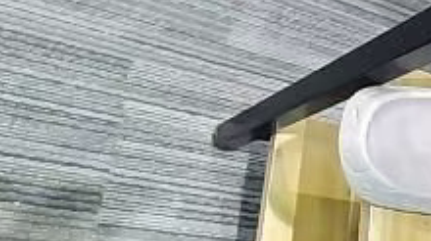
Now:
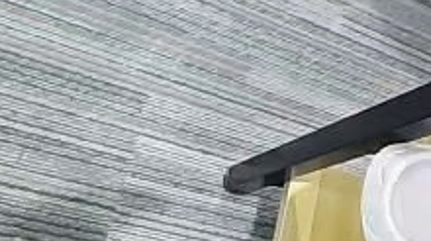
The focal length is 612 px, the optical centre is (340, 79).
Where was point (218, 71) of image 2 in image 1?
[199, 34]
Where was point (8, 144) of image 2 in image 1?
out of view
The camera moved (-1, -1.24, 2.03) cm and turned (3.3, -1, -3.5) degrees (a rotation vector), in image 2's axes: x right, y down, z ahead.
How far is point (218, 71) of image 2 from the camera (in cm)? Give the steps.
Match in image 1: (199, 34)
Lens distortion: small
With the camera's turn undone = (199, 34) rotated by (-3.3, 1, 3.5) degrees = (213, 61)
Disparity in y = 61 − 71 = -10 px
Pixels from centre = 61 − 79 = -18 px
Depth = (focal length × move down − pixels from centre × move ahead) / disparity = (612 × (-1.24) − (-18) × 2.03) / (-10) = (-758.88 − (-36.54)) / (-10) = -722.34 / (-10) = 72.2 cm
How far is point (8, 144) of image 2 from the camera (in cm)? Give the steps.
Match in image 1: out of view, so can't triangulate
Estimated depth ≈ 58.3 cm
